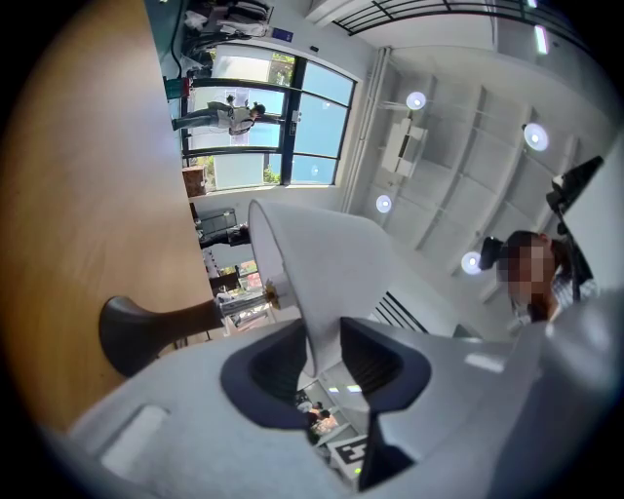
<question>How much distance lies between the spot at (x=413, y=211) and the spot at (x=319, y=254), point to point?
A: 1169.0cm
B: 422.4cm
C: 702.7cm</question>
<answer>B</answer>
<question>How much distance lies between the spot at (x=307, y=333) and the spot at (x=306, y=248), point to point?
A: 6.4cm
B: 11.1cm</question>
<answer>A</answer>
<question>How much distance lies between the spot at (x=360, y=273) and the spot at (x=403, y=309), point to point?
A: 747.1cm
B: 347.0cm</question>
<answer>B</answer>
<question>The spot at (x=307, y=333) and the spot at (x=209, y=191): which is further from the camera?
A: the spot at (x=209, y=191)
B: the spot at (x=307, y=333)</question>
<answer>A</answer>
<question>Which is farther from the spot the photo was taken from, the spot at (x=403, y=309) or the spot at (x=319, y=254)?
A: the spot at (x=319, y=254)
B: the spot at (x=403, y=309)</question>
<answer>B</answer>
<question>When you look at this picture and think about how far things are from the camera, which would you say is nearer, the spot at (x=306, y=248) or the spot at (x=413, y=211)?
A: the spot at (x=306, y=248)
B: the spot at (x=413, y=211)</question>
<answer>A</answer>
<question>From this vantage point, how far off is the spot at (x=360, y=273)?
A: 12.9cm
B: 5.9cm</question>
<answer>A</answer>
